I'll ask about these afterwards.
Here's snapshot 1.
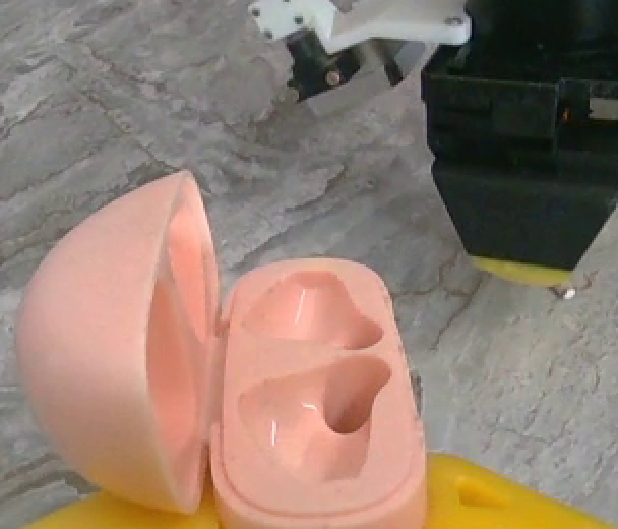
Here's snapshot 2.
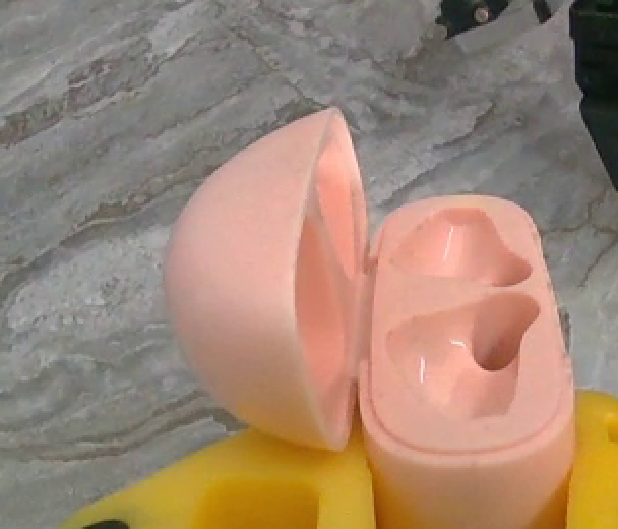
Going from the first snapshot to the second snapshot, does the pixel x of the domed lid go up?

yes

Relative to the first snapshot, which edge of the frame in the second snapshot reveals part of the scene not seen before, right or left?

left

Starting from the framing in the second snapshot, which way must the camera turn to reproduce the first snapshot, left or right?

right

